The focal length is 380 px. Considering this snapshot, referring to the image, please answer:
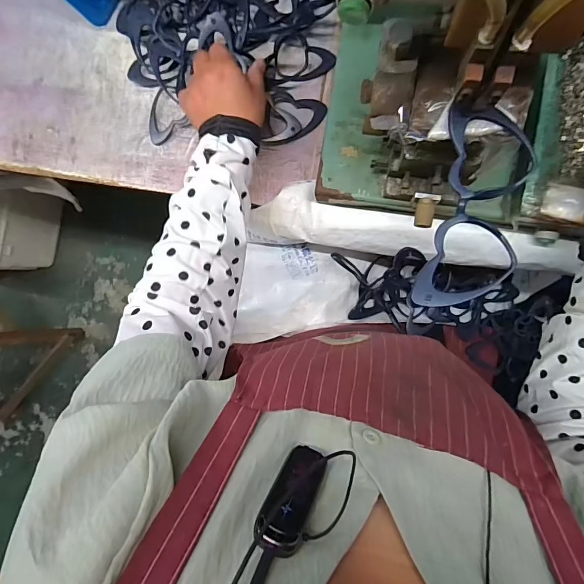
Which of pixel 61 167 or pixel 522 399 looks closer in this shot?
pixel 522 399

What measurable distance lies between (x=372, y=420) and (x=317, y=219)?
0.28 m

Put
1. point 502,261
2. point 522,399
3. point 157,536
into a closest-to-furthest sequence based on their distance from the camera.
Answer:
point 157,536, point 522,399, point 502,261

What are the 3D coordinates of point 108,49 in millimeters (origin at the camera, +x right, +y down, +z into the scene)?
(-249, -328, 518)

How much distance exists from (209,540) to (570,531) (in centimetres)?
20.9

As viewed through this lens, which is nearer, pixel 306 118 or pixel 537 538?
pixel 537 538

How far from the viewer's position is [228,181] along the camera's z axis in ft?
1.22

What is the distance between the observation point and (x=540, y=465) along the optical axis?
26.1 centimetres

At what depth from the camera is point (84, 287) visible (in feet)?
4.35

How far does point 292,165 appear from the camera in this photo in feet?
1.58

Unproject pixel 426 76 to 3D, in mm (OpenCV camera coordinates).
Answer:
(100, -160, 284)

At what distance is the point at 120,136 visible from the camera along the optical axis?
20.36 inches

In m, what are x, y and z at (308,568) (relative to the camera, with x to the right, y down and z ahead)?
(0.008, 0.137, 0.190)

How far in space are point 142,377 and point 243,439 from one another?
95mm

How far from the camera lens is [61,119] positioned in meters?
0.53

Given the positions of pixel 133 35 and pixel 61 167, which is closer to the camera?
pixel 133 35

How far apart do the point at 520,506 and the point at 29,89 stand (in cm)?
72.9

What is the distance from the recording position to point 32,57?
1.764 ft

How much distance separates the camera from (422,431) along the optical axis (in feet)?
0.89

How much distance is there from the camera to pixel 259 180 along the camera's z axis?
48.9 centimetres

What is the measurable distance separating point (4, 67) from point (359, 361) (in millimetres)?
639

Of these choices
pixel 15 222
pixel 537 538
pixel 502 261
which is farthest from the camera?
pixel 15 222

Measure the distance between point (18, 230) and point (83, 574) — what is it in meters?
1.28
